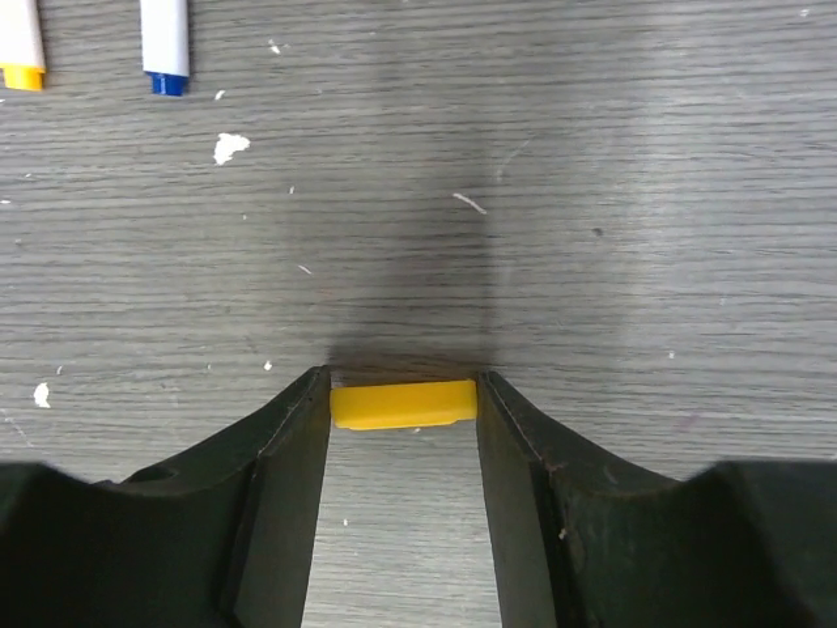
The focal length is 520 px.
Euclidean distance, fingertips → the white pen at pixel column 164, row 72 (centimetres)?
Approximately 10.0 cm
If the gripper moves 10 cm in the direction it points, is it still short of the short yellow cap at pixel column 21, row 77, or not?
No
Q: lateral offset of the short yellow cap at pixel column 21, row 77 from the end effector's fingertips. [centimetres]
Left by 9.5 cm
